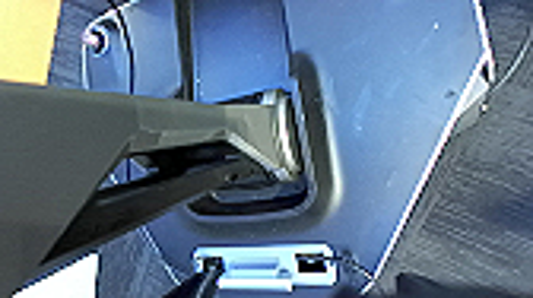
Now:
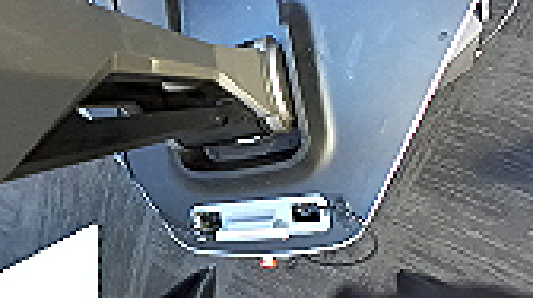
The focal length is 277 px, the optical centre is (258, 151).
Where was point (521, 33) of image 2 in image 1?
[526, 84]
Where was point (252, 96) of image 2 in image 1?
[258, 150]
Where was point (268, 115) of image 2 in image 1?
[275, 169]
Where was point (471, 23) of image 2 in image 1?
[477, 84]
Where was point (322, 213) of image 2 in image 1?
[328, 264]
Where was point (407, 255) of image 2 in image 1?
out of view
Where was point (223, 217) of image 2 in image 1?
[226, 262]
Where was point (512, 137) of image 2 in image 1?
[521, 185]
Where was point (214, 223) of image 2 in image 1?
[216, 268]
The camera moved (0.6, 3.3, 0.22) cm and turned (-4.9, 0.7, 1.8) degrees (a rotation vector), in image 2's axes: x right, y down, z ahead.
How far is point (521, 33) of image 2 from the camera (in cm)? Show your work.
Match in image 1: (526, 84)
Lens distortion: small
With the camera's turn undone = (526, 84) rotated by (4.9, -0.7, -1.8) degrees = (524, 51)
Parallax in y = 51 - 33 = 18 px
Pixels from centre = 51 - 151 = -100 px
Depth = (focal length · move down - pixels from centre · move ahead) / parallax = (277 · 3.3 - (-100) · 0.22) / 18 = (914.1 - (-22)) / 18 = 936.1 / 18 = 52.0 cm
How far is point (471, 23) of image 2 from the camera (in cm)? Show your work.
Match in image 1: (477, 84)
Lens distortion: small
With the camera's turn undone = (477, 84) rotated by (4.9, -0.7, -1.8) degrees = (474, 52)
Parallax in y = 52 - 23 = 29 px
Pixels from centre = 52 - 151 = -99 px
Depth = (focal length · move down - pixels from centre · move ahead) / parallax = (277 · 3.3 - (-99) · 0.22) / 29 = (914.1 - (-21.78)) / 29 = 935.88 / 29 = 32.3 cm
